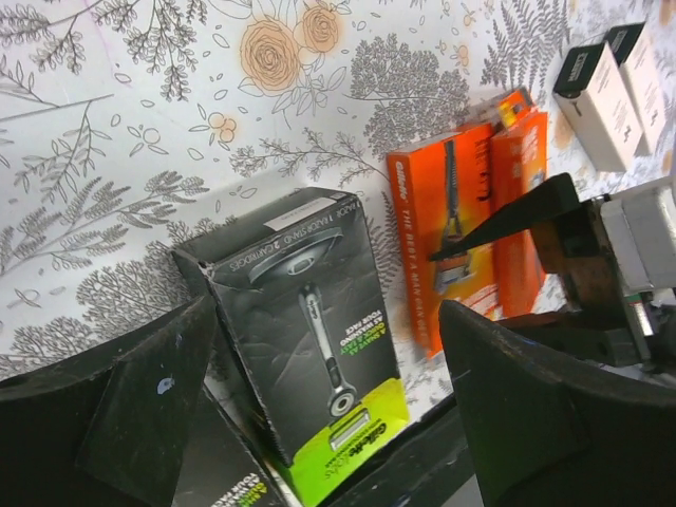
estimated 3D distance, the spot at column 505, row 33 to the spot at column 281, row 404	36.0cm
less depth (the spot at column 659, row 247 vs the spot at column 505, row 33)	The spot at column 659, row 247
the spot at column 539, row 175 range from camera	36.8cm
